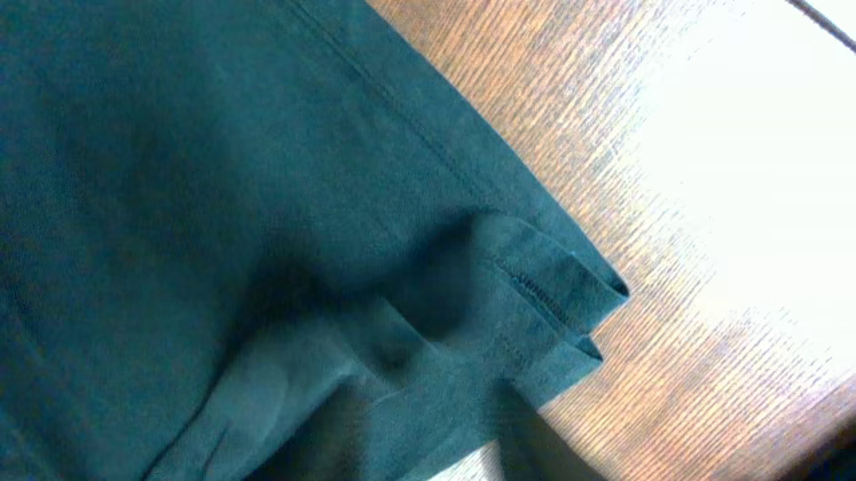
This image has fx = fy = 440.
Along the gripper's pointing direction, the fabric at column 296, row 258 lies ahead of the fingertips by 12.1 cm.
The horizontal offset in the image from the tool tip to the fabric at column 296, row 258 is 6.5 cm left.
